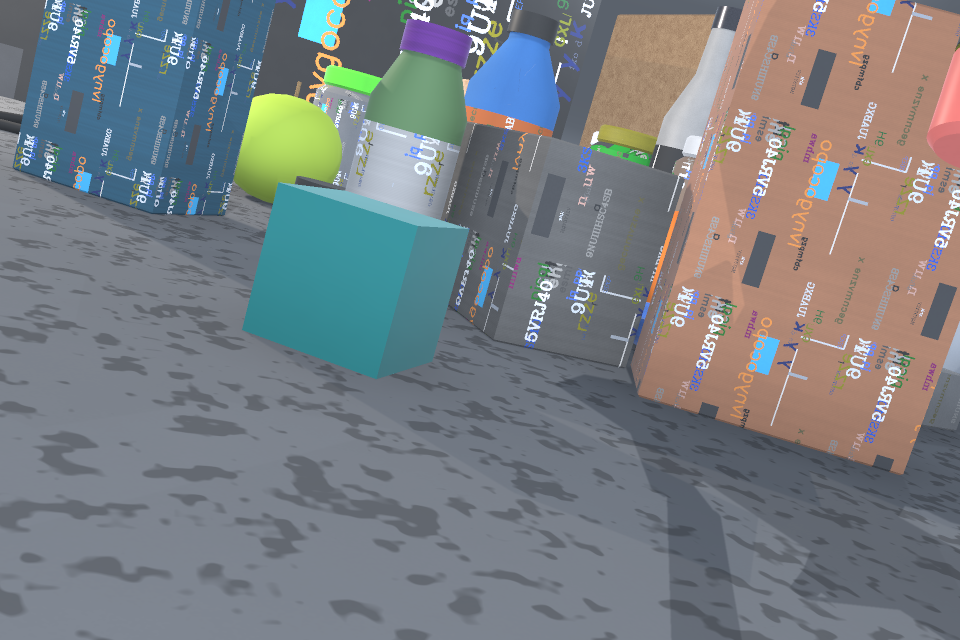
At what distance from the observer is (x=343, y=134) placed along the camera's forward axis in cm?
72.2

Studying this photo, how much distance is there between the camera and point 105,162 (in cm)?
45.0

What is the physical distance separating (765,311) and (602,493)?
0.142 meters

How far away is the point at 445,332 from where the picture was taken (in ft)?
1.198

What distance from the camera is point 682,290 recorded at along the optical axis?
34.1 cm

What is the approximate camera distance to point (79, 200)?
427 mm

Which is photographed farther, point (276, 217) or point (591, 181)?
point (591, 181)

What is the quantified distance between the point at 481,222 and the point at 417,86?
0.210 ft

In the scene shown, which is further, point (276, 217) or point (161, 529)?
point (276, 217)

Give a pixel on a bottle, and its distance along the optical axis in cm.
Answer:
(414, 123), 41.3 cm

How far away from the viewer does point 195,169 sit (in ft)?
1.540

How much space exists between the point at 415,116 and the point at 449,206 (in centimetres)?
5.5

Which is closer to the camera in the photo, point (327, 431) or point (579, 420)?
point (327, 431)

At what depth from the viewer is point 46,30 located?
0.451 meters

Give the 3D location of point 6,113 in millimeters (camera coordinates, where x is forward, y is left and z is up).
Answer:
(669, 326, 142)

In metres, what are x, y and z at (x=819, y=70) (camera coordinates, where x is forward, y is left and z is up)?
(0.326, -0.114, 0.084)

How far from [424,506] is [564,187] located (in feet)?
0.680

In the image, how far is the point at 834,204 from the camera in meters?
0.332
